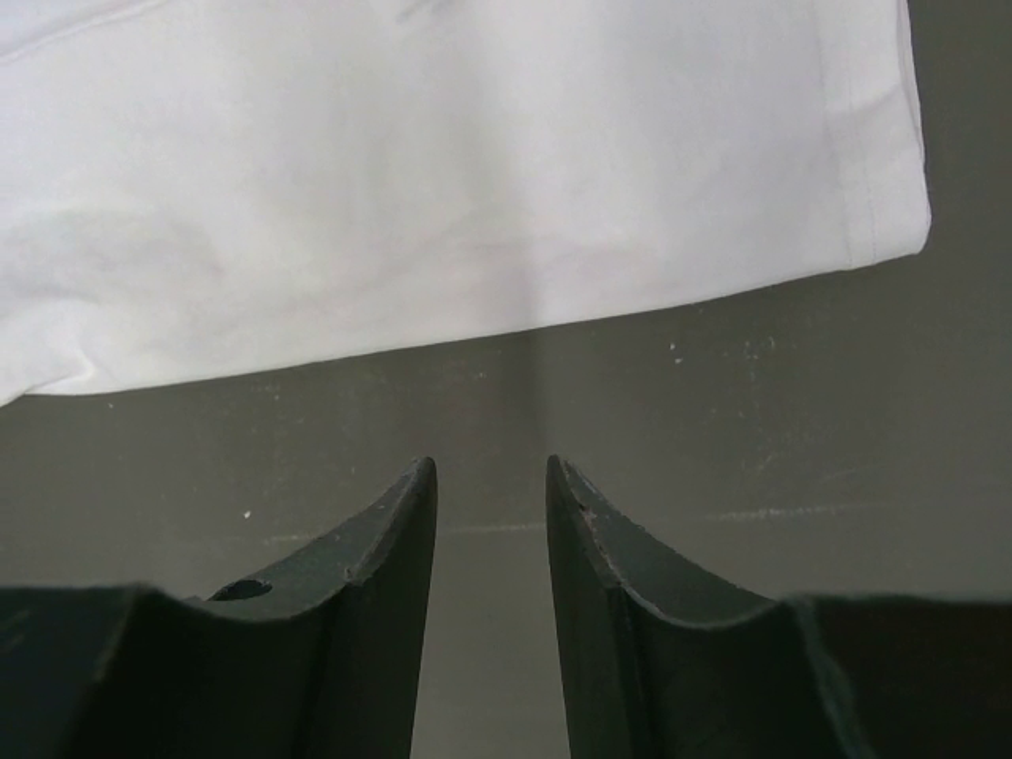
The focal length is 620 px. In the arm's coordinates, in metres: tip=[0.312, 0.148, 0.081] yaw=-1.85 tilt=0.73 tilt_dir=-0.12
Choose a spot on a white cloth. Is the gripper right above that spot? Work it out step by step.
White cloth: at (247, 185)
Where the gripper would land: (520, 413)
Gap right in the picture ≈ -0.093 m
Gap up in the picture ≈ 0.077 m
Picture right, in the arm's axes = (cos(yaw), sin(yaw)) = (cos(-1.85), sin(-1.85)) = (-0.276, -0.961)
Picture up, in the arm's axes = (-sin(yaw), cos(yaw)) = (0.961, -0.276)
Move = gap right * picture right + gap up * picture up = -0.093 * (-0.276, -0.961) + 0.077 * (0.961, -0.276) = (0.100, 0.068) m
New position = tip + move = (0.312, 0.148) + (0.100, 0.068) = (0.412, 0.216) m
Length of the move = sqrt(0.100^2 + 0.068^2) = 0.121 m
Lined up (within 0.02 m)? 0.121 >= 0.02, so no
